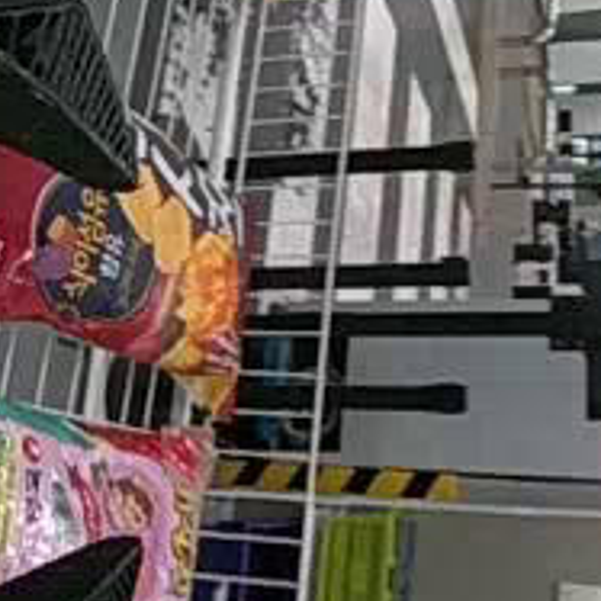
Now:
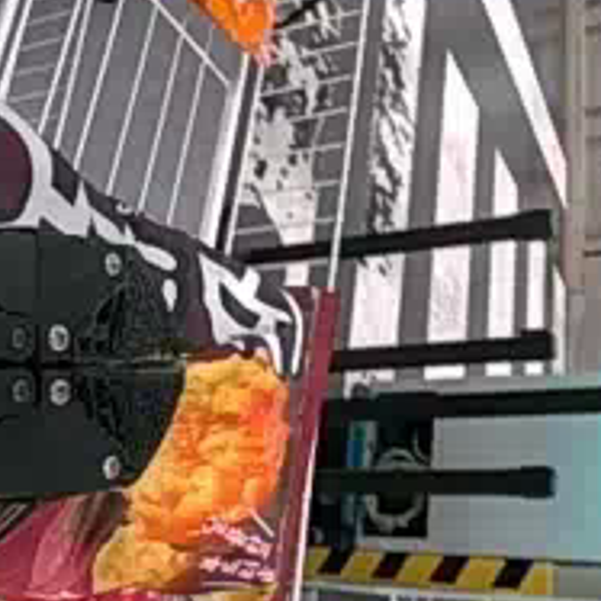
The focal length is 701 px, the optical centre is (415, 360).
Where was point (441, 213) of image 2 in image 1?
[357, 136]
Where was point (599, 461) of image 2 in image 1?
[507, 381]
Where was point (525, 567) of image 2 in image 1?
[431, 479]
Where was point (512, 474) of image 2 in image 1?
[425, 390]
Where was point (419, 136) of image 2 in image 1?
[338, 55]
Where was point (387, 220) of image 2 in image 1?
[304, 140]
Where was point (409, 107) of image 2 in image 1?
[329, 23]
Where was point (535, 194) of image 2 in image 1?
[447, 122]
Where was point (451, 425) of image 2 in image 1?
[365, 344]
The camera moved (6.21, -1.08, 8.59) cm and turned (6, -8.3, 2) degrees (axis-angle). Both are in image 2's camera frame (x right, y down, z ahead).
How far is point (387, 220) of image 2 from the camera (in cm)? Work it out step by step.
Same point in image 1: (304, 140)
Lens distortion: small
Without the rotation = (304, 140) rotated by (-6, 8.3, -2) degrees = (402, 223)
Disparity in x = 402 - 387 = 15 px
Pixels from centre = 402 - 415 = -13 px
Depth = (focal length * move right - pixels from centre * move ahead) / disparity = (701 * 6.21 - (-13) * 8.59) / 15 = (4353.21 - (-111.67)) / 15 = 4464.88 / 15 = 297.7 cm
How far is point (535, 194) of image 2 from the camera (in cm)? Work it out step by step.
Same point in image 1: (447, 122)
Lens distortion: small
Without the rotation = (447, 122) rotated by (-6, 8.3, -2) degrees = (541, 196)
Disparity in x = 541 - 535 = 6 px, too small to triangulate
Estimated depth ~ 581.0 cm
